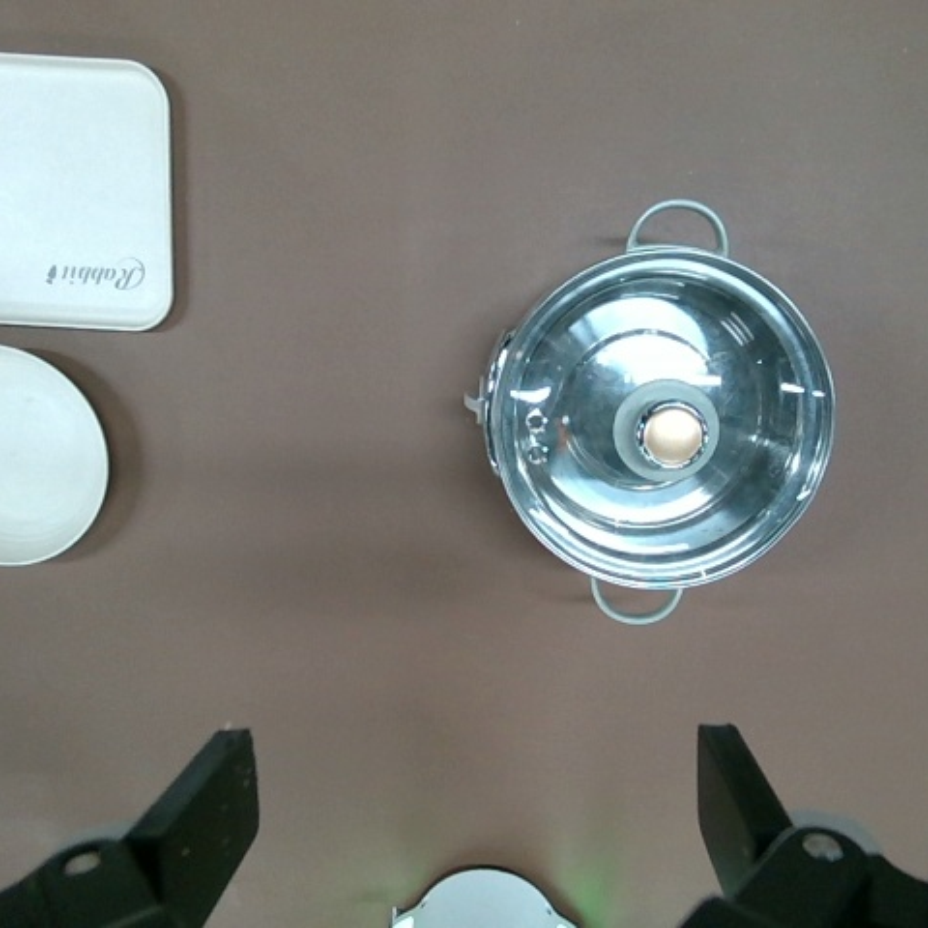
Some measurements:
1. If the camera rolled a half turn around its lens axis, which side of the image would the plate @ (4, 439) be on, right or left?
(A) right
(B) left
(A)
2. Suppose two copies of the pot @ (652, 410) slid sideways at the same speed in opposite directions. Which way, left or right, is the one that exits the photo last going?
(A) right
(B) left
(B)
